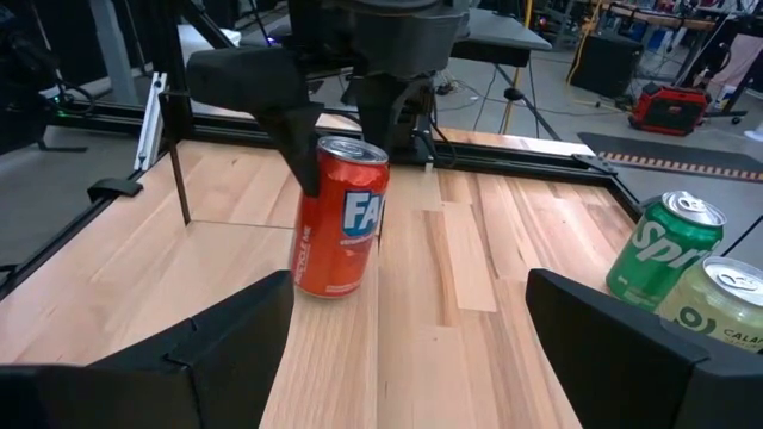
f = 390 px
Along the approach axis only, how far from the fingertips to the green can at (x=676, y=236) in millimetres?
236
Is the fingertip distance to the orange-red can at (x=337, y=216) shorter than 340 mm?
Yes
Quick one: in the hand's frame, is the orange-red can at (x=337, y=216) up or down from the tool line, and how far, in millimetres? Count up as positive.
-44
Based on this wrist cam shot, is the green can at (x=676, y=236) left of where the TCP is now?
No
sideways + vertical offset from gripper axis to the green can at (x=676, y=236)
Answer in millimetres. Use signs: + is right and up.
(269, -89)
